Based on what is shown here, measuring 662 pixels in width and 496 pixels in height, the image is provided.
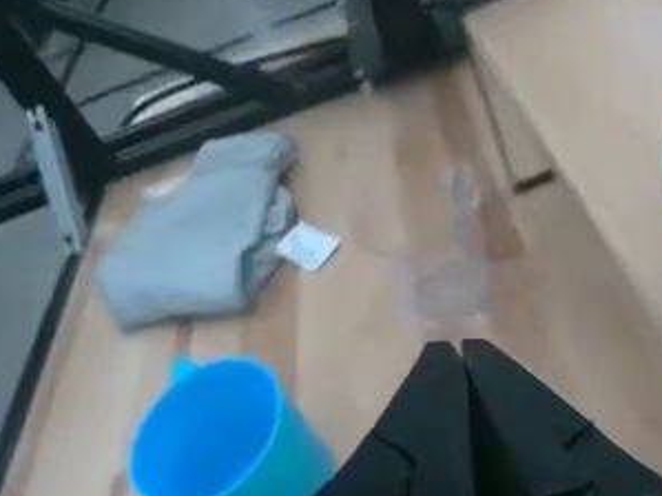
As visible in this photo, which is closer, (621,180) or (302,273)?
(621,180)

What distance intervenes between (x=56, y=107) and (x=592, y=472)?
0.75 m

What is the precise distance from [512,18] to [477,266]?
166 millimetres

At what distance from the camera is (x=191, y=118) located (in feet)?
2.56

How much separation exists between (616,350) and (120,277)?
1.289 feet

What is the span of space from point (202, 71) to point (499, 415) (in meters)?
0.69

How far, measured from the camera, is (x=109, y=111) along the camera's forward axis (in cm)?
87.1

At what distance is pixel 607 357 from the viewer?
0.40 m

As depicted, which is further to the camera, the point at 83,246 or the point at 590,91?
the point at 83,246

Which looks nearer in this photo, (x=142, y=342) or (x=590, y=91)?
(x=590, y=91)

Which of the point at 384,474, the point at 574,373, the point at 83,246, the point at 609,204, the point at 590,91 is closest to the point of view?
the point at 384,474

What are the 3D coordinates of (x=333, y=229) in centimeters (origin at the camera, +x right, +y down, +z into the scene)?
(0.3, -1.5, 57.7)

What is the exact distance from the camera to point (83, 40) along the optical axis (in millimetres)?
686

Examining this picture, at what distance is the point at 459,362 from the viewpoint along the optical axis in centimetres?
9.5

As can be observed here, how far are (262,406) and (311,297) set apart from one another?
0.15m

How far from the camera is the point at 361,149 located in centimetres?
64.2

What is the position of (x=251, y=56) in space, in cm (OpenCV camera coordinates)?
(-9.2, -22.4, 84.3)

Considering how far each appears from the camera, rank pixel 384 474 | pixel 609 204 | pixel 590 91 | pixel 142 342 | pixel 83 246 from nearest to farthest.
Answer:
pixel 384 474 < pixel 609 204 < pixel 590 91 < pixel 142 342 < pixel 83 246

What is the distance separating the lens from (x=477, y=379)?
8.9cm

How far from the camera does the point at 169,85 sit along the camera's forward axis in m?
0.87

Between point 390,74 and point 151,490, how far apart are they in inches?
18.76

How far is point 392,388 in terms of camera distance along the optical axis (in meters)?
0.45

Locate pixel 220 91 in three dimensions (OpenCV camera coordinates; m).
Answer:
(-0.120, -0.171, 0.794)
